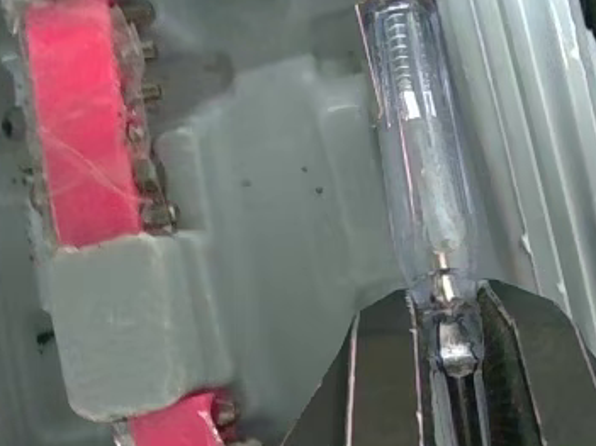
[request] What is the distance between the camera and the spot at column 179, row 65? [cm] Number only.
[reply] 12.9
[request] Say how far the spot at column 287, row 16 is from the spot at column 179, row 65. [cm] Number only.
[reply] 2.2
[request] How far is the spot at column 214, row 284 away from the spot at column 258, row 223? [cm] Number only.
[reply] 1.4
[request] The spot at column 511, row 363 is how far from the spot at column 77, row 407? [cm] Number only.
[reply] 7.9
